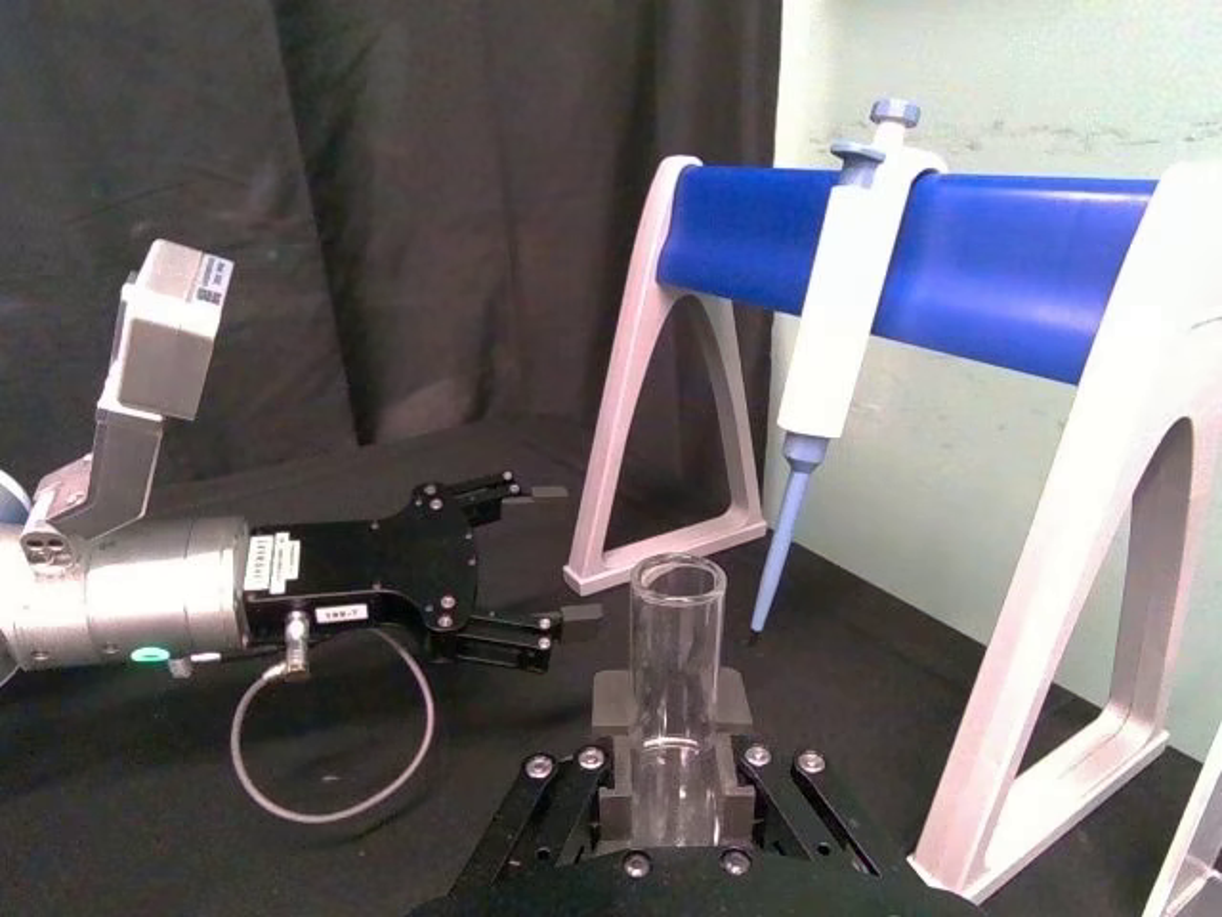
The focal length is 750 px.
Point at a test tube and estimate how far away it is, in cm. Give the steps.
Pixel: (676, 587)
Opposite edges: (634, 700), (715, 700)
Size in the image = 715 - 634 = 81 px
Physical size ~ 1.5 cm
Depth = focal length * physical size / size in the image = 750 * 1.5 / 81 = 13.9 cm
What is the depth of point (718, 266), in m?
0.411
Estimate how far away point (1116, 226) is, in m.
0.247
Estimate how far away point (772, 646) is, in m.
0.466
